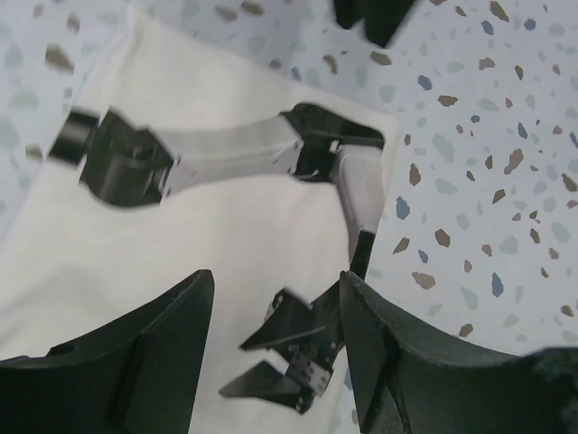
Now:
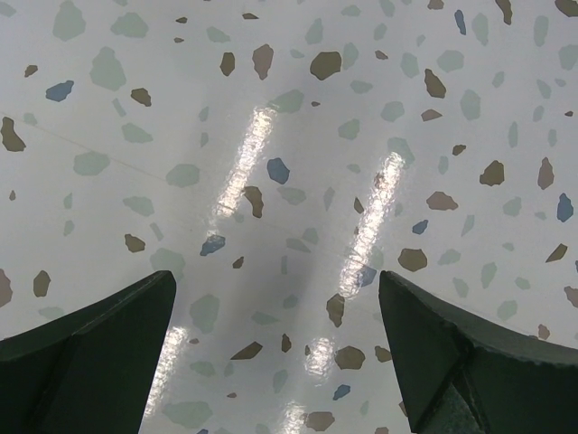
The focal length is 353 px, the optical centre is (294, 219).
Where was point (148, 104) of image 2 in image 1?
[40, 158]
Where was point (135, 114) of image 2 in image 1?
[28, 167]
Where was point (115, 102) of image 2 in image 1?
[11, 159]
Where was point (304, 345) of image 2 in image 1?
hidden
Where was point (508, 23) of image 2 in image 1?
[335, 73]
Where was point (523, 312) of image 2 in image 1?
hidden
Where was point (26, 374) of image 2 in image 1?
on the gripper
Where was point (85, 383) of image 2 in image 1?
on the gripper
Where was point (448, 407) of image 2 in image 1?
on the gripper
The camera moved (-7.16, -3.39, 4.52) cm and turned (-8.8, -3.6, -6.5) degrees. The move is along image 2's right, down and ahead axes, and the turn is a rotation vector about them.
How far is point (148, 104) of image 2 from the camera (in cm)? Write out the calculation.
Same point in image 1: (40, 158)
Lens distortion: small
Corrected for the turn = (40, 158) rotated by (8.8, 3.6, 6.5) degrees = (73, 76)
Parallax in x = 73 − 148 = -75 px
Pixels from centre = 73 − 294 = -221 px
Depth = (focal length × move right − pixels from centre × move ahead) ÷ parallax = (353 × (-7.16) − (-221) × 4.52) ÷ (-75) = (-2527.48 − (-998.92)) ÷ (-75) = -1528.56 ÷ (-75) = 20.4 cm
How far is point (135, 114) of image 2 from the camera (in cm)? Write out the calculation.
Same point in image 1: (28, 167)
Lens distortion: small
Corrected for the turn = (28, 167) rotated by (8.8, 3.6, 6.5) degrees = (62, 85)
Parallax in x = 62 − 135 = -73 px
Pixels from centre = 62 − 294 = -232 px
Depth = (focal length × move right − pixels from centre × move ahead) ÷ parallax = (353 × (-7.16) − (-232) × 4.52) ÷ (-73) = (-2527.48 − (-1048.64)) ÷ (-73) = -1478.84 ÷ (-73) = 20.3 cm
